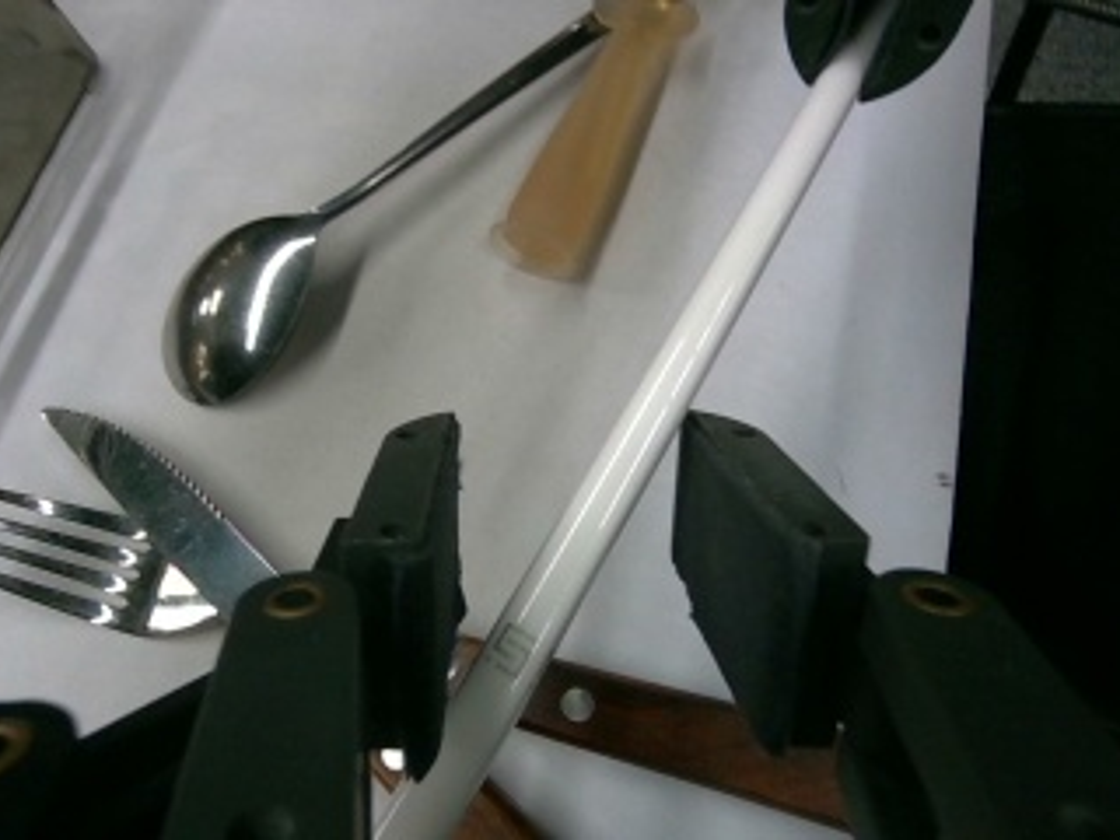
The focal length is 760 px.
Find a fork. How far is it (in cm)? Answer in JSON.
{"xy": [78, 561], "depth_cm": 17.2}
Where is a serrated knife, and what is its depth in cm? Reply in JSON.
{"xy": [194, 533], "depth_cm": 16.4}
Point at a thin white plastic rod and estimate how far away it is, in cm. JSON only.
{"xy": [484, 708], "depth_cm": 7.2}
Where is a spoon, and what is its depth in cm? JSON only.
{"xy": [236, 306], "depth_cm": 18.1}
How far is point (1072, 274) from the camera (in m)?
0.223
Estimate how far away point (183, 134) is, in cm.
21.7
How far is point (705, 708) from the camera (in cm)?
13.5
